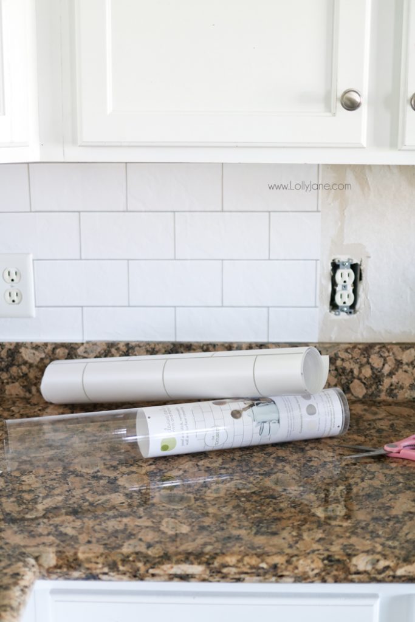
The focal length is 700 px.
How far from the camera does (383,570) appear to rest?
887 millimetres

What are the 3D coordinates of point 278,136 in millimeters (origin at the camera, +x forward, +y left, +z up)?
(1114, -113, 276)

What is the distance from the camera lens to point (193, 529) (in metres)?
0.95

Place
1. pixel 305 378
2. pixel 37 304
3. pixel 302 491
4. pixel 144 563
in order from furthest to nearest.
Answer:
pixel 37 304, pixel 305 378, pixel 302 491, pixel 144 563

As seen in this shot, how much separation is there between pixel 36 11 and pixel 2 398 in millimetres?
798

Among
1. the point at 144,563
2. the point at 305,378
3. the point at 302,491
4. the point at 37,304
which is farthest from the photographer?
the point at 37,304

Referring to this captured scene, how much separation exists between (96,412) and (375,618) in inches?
23.7

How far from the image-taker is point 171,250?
1507mm

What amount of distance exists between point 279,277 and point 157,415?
48cm

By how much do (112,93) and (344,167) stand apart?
0.56 metres

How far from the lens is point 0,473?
1.13m

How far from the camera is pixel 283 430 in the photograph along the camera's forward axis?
1.23 meters

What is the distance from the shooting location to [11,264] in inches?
59.9

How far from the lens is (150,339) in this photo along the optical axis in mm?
1540

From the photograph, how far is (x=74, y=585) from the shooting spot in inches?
36.0

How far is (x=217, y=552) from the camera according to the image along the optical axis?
892 mm

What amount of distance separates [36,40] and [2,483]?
71 centimetres

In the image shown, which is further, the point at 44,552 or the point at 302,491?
the point at 302,491

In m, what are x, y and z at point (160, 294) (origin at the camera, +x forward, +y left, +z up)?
(1.52, 0.10, 0.04)

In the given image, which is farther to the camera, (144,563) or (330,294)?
(330,294)

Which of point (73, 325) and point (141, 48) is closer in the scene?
point (141, 48)

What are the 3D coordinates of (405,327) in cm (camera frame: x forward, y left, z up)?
(152, -43, -4)

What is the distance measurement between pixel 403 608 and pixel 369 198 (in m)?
0.84
